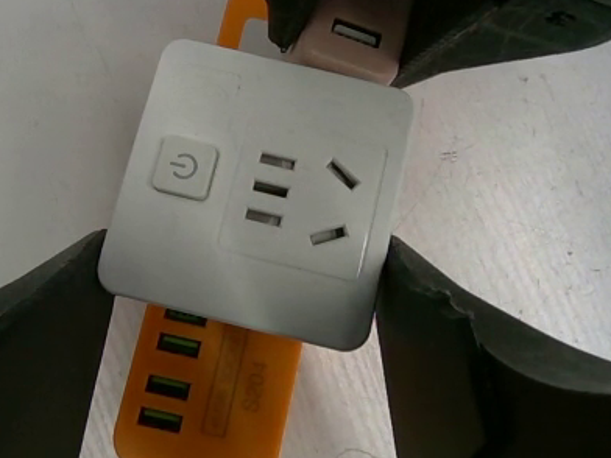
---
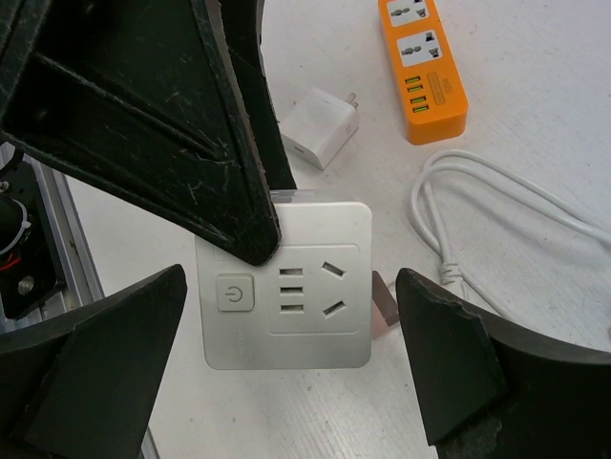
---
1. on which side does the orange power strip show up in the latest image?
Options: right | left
right
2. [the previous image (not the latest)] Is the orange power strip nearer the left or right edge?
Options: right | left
left
